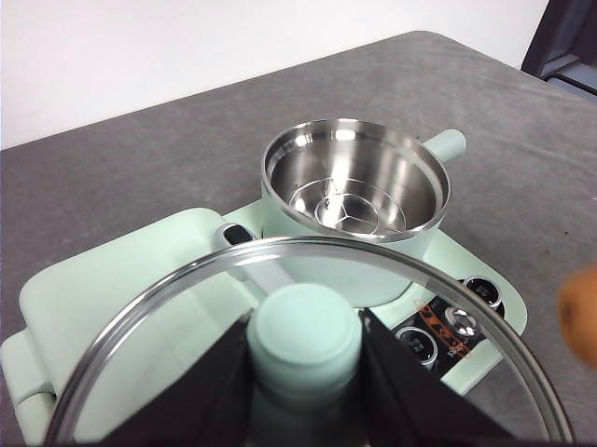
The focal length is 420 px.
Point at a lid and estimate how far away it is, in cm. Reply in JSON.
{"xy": [174, 345], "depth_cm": 28.9}
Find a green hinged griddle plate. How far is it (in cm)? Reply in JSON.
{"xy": [73, 297], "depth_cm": 31.0}
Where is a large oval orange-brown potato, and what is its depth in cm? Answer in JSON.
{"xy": [576, 302], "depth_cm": 23.3}
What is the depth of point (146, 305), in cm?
16.9
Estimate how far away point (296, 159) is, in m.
0.40
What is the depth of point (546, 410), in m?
0.13
